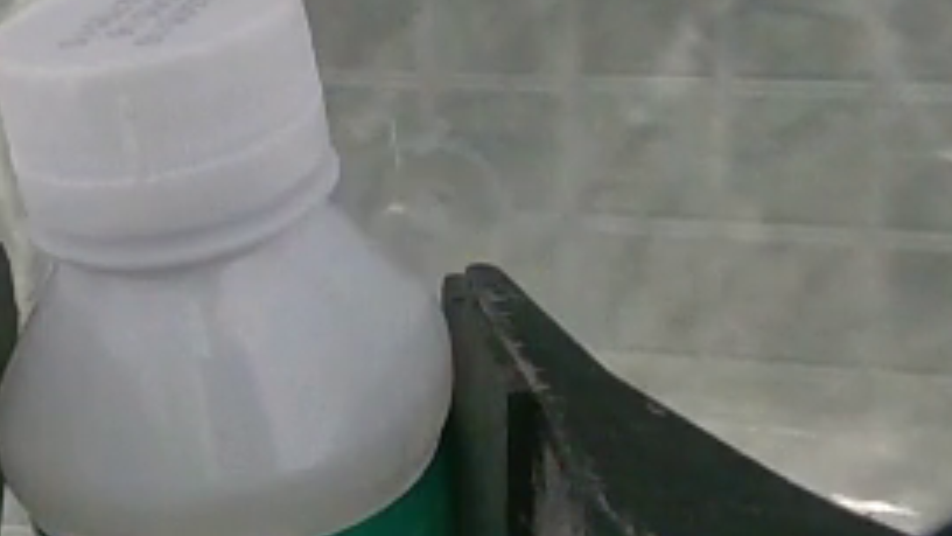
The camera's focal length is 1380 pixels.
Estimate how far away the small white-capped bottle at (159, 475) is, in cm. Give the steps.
Real size: about 3.9 cm
Edge pixels: (11, 486), (430, 456)
Apparent size = sqrt((430 - 11)^2 + (486 - 456)^2) = 420 px
Distance = focal length * real size / apparent size = 1380 * 3.9 / 420 = 12.8 cm
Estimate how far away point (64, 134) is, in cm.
12.1
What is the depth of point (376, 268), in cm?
13.3
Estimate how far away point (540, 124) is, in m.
0.21
